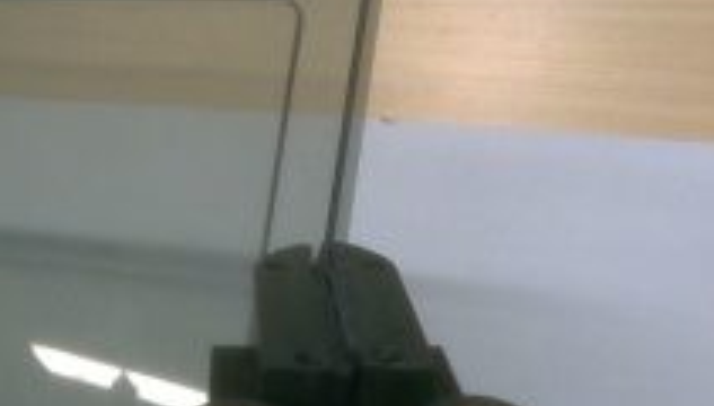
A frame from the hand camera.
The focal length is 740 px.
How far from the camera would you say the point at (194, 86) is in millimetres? 210 mm
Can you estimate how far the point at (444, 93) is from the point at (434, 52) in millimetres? 21 mm
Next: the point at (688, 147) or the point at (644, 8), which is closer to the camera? the point at (688, 147)
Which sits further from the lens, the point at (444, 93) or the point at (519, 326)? the point at (444, 93)
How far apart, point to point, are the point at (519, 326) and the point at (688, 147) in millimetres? 71 mm
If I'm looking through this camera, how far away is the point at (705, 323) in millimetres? 176 mm
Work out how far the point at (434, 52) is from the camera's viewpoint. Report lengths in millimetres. 273 mm
